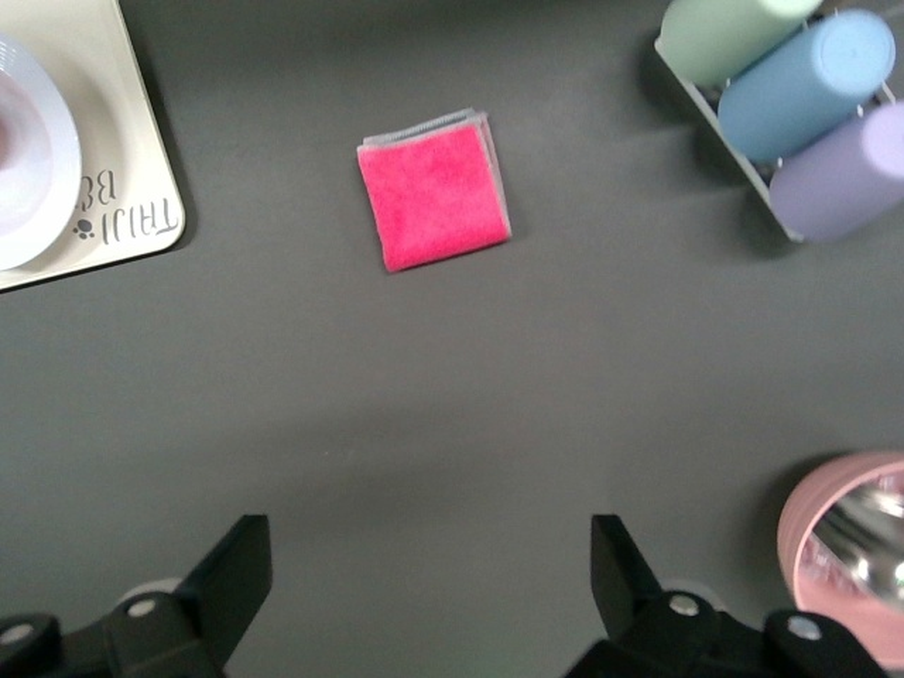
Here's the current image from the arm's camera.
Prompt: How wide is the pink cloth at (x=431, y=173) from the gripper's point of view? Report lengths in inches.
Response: 4.6 in

